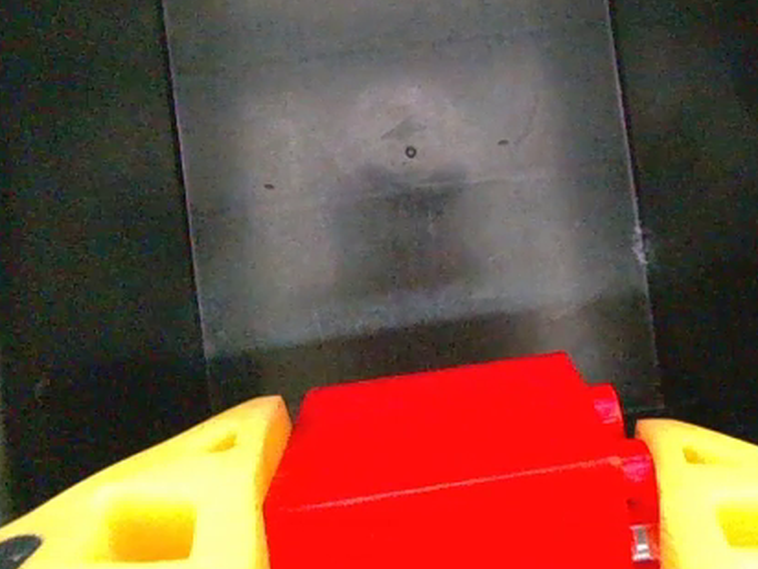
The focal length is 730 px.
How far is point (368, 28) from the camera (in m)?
0.16
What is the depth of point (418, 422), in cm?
8.4
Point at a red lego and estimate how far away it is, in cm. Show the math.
Position in the image: (475, 496)
Edge pixels: (269, 491), (655, 491)
Size in pixels = 655 - 269 = 386 px
True size ≈ 3.9 cm
Depth = focal length * true size / size in pixels = 730 * 3.9 / 386 = 7.4 cm
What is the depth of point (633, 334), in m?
0.16
